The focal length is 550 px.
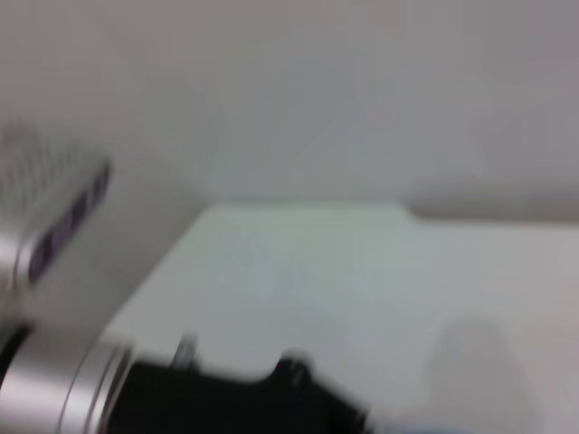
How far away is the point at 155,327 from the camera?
65.4 cm
